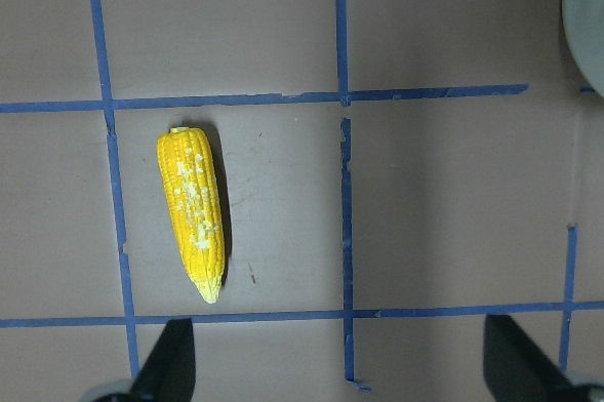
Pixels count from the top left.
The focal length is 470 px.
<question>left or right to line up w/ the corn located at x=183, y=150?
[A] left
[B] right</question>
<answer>A</answer>
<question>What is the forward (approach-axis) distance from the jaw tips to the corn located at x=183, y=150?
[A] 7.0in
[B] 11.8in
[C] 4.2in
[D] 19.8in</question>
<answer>B</answer>
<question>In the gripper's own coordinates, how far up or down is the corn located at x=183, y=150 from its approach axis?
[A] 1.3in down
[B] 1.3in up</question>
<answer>B</answer>
